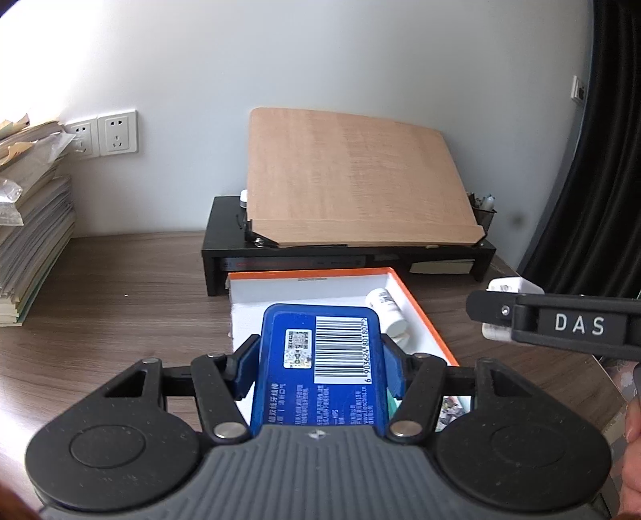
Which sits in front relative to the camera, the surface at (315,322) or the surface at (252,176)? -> surface at (315,322)
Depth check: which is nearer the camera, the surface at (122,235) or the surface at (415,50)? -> surface at (415,50)
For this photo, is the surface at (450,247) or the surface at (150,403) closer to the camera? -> surface at (150,403)
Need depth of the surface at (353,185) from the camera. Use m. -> 0.437
